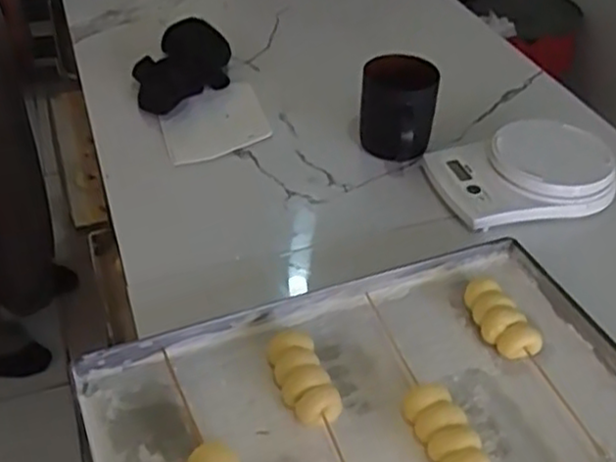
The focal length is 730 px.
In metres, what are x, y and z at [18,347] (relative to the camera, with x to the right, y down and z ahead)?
(-0.649, 0.262, 1.637)

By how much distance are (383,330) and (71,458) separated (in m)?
1.055

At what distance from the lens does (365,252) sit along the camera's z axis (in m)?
0.721

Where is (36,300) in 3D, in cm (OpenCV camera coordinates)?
(-68.9, 17.5, 185.7)

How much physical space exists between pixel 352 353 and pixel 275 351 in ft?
0.227

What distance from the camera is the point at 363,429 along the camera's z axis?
54.7 centimetres

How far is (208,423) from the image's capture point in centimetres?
54.9

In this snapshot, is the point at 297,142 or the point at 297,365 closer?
the point at 297,365

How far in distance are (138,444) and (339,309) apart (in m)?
0.200

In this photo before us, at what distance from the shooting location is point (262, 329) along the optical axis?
0.609m

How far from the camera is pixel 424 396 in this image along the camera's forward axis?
0.538m

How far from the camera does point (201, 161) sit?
804 mm

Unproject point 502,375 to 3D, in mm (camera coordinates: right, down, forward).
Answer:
(158, 117, 586)

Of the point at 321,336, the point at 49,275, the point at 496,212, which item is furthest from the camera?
the point at 49,275

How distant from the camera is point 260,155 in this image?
81.0cm

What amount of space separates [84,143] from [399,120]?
62.4 cm

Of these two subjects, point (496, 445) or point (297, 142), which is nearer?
point (496, 445)

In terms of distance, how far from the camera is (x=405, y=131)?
2.478 feet

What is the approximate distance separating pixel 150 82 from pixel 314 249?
1.097ft

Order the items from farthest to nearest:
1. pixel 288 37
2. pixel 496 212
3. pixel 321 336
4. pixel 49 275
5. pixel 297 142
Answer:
pixel 49 275 → pixel 288 37 → pixel 297 142 → pixel 496 212 → pixel 321 336

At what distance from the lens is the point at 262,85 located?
0.937 metres

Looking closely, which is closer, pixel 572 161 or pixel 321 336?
pixel 321 336

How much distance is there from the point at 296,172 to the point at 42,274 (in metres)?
1.239
